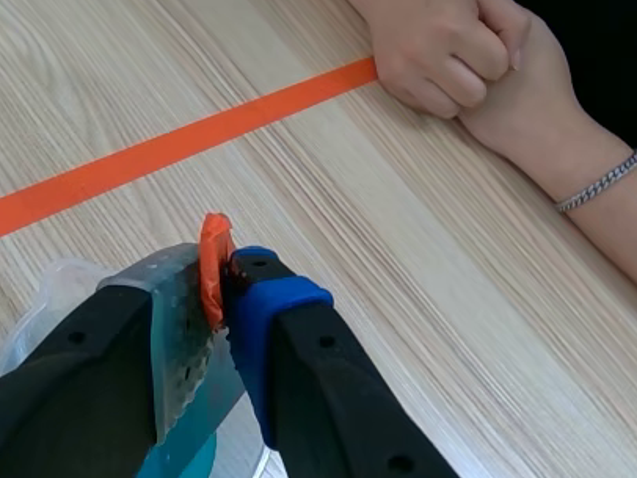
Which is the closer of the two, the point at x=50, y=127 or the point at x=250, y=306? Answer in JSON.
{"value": "point at x=250, y=306"}
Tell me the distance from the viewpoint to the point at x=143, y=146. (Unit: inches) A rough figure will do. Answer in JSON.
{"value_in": 14}
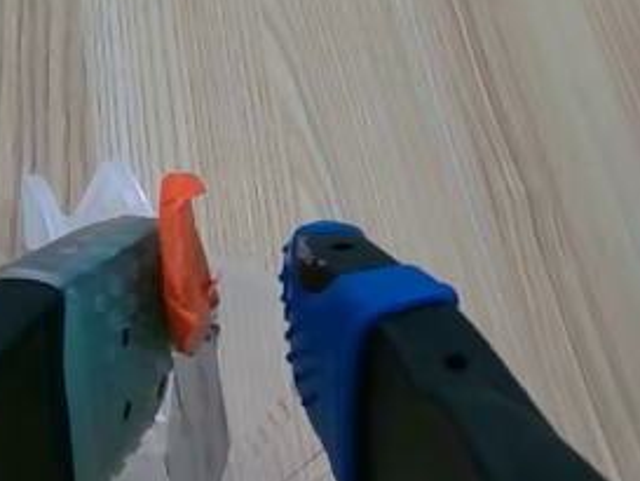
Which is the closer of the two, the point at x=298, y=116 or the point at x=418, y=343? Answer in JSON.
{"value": "point at x=418, y=343"}
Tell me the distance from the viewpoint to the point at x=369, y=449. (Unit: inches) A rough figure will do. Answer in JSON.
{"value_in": 4}
